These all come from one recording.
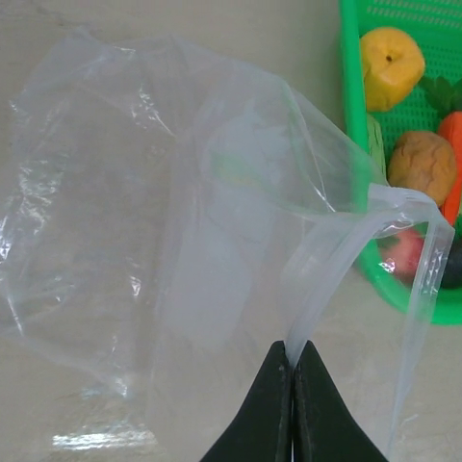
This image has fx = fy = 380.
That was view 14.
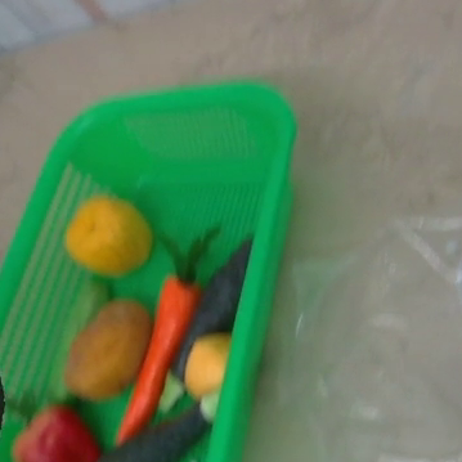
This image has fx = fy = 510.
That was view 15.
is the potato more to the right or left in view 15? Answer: left
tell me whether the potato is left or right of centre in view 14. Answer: right
